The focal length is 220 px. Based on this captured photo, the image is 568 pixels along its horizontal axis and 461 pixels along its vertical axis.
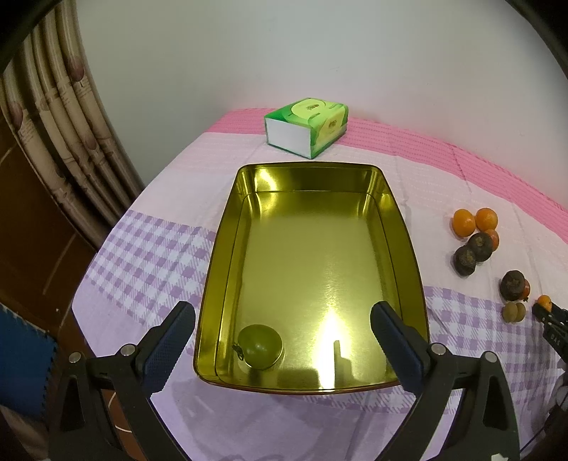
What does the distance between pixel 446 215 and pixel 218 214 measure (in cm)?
31.8

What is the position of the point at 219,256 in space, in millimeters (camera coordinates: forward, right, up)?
(194, -58, -14)

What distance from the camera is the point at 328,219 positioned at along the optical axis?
25.4cm

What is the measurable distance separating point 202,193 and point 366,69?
0.413 meters

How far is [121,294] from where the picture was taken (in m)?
0.213

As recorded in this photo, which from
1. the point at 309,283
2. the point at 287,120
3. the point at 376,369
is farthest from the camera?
the point at 287,120

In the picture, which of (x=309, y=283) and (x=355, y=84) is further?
(x=355, y=84)

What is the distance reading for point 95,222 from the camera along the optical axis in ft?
2.408

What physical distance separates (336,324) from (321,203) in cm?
15.0

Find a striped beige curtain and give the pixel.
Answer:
[67,131]

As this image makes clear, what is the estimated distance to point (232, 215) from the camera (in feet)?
0.756

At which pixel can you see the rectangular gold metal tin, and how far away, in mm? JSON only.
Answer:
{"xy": [408, 248], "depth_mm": 175}

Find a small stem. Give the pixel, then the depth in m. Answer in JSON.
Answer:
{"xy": [238, 352], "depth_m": 0.152}

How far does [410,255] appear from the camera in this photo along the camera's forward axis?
0.169 meters

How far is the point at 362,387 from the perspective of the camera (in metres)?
0.113

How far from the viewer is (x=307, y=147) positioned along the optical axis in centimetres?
31.8

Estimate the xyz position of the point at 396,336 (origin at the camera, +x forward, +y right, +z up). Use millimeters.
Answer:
(77, 48, -40)

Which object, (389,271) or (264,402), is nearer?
(264,402)

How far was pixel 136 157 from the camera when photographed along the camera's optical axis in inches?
31.35

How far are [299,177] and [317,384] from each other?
0.749 ft
